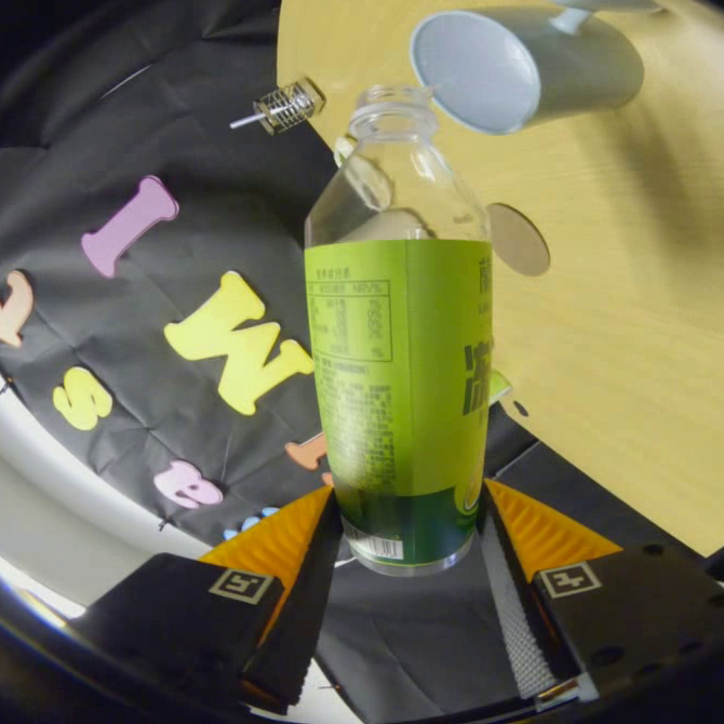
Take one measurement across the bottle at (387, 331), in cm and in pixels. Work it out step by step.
Real size ≈ 5.3 cm
Edges: (312, 336), (492, 326)
Apparent size = √((492 − 312)² + (336 − 326)²) = 180 px
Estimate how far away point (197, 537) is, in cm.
104.4
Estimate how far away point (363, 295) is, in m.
0.09
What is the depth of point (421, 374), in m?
0.09
